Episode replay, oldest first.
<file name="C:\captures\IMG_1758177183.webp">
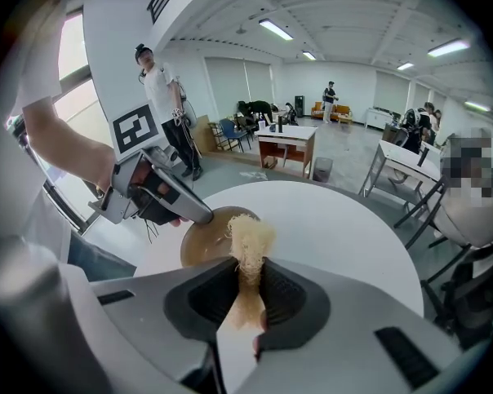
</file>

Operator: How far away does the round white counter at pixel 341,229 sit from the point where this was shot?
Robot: 0.18 m
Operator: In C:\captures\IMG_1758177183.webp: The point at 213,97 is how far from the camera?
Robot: 2.64 m
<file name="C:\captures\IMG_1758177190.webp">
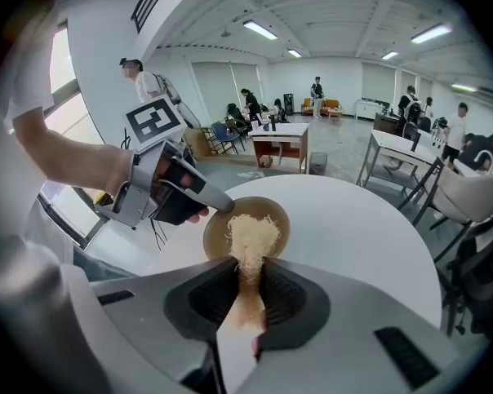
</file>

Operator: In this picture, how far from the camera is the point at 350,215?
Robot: 0.18 m
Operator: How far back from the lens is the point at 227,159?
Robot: 2.30 m
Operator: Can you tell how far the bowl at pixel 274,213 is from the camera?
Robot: 0.16 m
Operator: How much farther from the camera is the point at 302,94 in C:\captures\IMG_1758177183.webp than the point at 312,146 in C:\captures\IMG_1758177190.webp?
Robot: 1.87 m
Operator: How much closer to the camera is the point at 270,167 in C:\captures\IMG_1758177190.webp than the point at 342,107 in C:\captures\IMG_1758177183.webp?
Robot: 1.94 m
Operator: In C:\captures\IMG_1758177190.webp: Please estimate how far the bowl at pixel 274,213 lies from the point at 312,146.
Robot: 2.91 m
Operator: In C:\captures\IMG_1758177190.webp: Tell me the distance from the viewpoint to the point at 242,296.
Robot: 0.10 m
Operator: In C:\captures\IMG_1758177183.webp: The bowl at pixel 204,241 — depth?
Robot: 0.18 m
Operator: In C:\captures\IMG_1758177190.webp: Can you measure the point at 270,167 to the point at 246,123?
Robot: 2.43 m
